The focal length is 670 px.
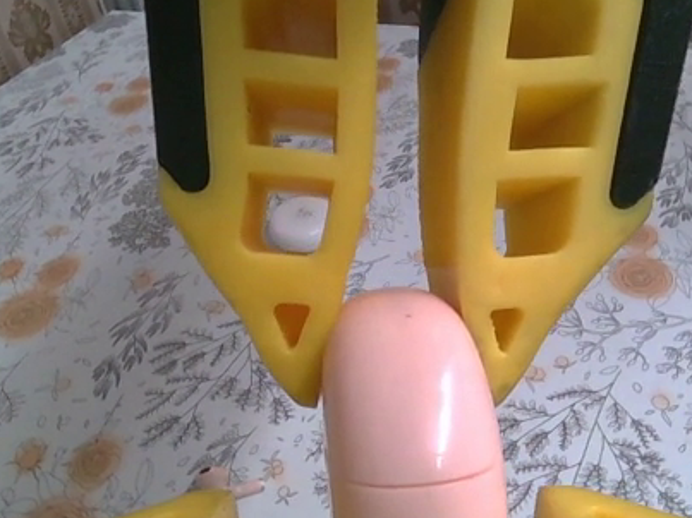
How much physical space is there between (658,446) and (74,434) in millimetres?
309

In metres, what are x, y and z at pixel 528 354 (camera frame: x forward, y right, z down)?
(0.089, 0.025, 0.013)

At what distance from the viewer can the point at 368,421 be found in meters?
0.074

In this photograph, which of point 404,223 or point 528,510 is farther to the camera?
point 404,223

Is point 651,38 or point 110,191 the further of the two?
point 110,191

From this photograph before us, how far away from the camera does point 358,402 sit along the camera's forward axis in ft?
0.250

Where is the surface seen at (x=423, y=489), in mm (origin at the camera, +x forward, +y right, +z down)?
(70, 8, 25)

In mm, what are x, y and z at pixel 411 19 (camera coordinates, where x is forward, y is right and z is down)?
(784, 77, -280)

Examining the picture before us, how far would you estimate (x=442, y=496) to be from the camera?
7.0 cm

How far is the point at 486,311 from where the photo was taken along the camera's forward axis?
8.7 centimetres

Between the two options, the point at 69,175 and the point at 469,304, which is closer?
the point at 469,304

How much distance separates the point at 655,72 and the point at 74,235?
0.496 meters

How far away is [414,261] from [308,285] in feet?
1.195

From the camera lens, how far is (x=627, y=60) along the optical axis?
77mm

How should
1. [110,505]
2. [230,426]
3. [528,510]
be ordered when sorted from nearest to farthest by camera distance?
[528,510], [110,505], [230,426]

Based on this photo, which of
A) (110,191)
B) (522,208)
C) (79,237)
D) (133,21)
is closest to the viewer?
(522,208)

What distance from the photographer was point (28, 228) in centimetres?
52.4

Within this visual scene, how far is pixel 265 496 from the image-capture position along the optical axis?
0.329 metres

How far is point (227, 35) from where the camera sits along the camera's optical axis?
0.248ft

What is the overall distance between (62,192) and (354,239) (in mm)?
529

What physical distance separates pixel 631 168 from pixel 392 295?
0.034m

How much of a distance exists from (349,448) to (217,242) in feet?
0.097

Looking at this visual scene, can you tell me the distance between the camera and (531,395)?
0.355 m
